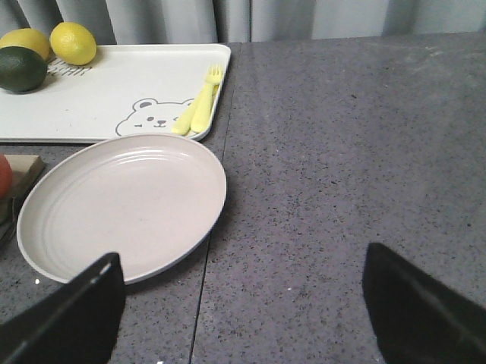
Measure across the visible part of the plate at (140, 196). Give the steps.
Actual size ~ 19.5 cm
Opposite edges: (22, 208), (221, 208)
Apparent size = 221 - 22 = 199 px
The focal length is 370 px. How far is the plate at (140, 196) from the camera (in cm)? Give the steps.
Depth = focal length * actual size / apparent size = 370 * 19.5 / 199 = 36.3 cm
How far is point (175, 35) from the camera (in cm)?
69.4
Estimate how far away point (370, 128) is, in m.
0.462
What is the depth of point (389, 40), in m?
0.639
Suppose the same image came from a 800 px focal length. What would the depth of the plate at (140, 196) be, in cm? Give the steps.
Depth = focal length * actual size / apparent size = 800 * 19.5 / 199 = 78.4 cm
